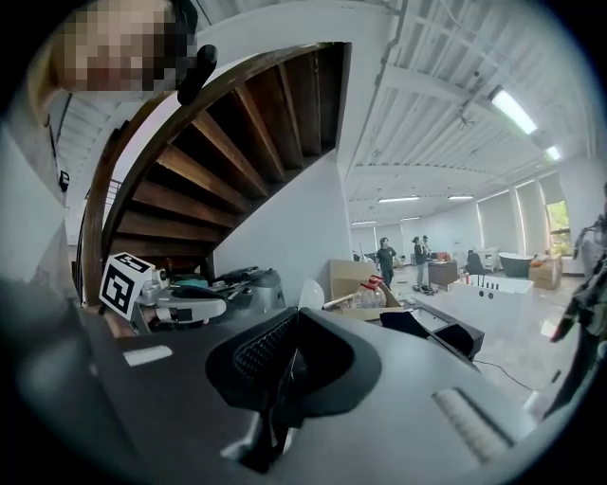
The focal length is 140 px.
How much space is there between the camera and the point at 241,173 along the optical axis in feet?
3.60

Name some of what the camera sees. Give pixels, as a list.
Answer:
- spoon (311, 294)

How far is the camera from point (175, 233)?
104.4cm

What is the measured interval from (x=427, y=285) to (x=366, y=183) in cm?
325.9

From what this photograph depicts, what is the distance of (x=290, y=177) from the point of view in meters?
1.64

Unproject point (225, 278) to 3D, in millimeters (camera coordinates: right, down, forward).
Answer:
(-608, 327, 1060)

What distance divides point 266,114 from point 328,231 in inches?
51.09

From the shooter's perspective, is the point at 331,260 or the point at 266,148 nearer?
the point at 266,148

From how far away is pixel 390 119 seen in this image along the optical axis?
1214 millimetres

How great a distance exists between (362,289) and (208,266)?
74.38 inches

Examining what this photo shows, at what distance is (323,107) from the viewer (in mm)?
1050

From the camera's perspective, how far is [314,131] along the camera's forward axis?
121.0cm

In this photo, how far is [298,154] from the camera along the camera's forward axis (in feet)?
4.51

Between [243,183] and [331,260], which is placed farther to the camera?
[331,260]

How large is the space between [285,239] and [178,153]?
50.31 inches

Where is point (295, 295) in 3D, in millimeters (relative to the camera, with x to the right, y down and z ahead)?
(-61, 680, 1624)

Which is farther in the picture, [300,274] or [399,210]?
[399,210]

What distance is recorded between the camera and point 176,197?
85.1 cm
